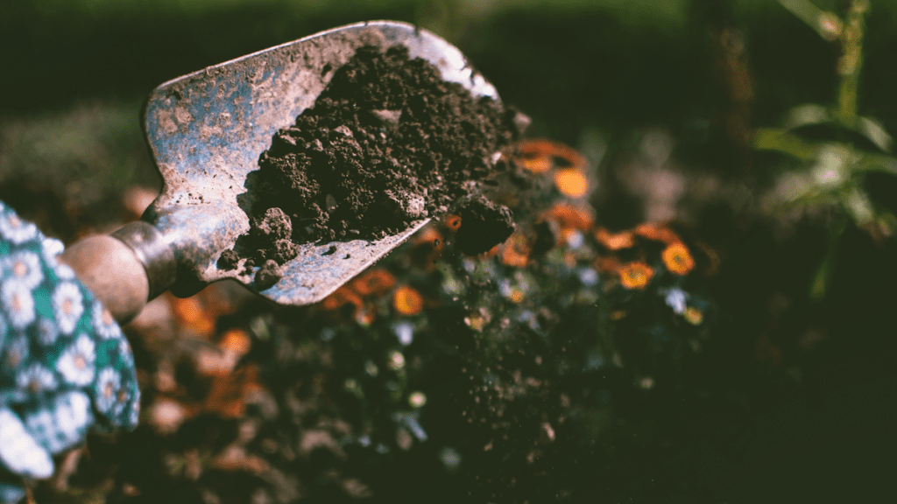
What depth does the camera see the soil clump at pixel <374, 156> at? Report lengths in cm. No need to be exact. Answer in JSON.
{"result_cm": 30}

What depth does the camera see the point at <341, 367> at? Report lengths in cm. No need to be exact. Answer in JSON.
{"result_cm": 34}

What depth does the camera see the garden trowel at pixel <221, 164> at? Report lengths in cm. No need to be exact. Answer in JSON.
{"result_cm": 29}

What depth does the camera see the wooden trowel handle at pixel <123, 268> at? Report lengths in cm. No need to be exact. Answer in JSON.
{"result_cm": 21}

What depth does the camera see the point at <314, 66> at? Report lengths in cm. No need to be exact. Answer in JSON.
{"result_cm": 32}

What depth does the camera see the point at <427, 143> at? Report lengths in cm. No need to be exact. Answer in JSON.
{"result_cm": 30}

